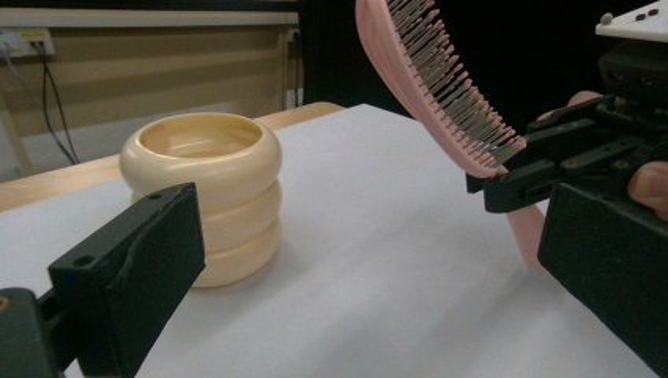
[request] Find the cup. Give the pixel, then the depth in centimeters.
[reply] (205, 181), 19.6cm
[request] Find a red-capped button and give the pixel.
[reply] No red-capped button in view
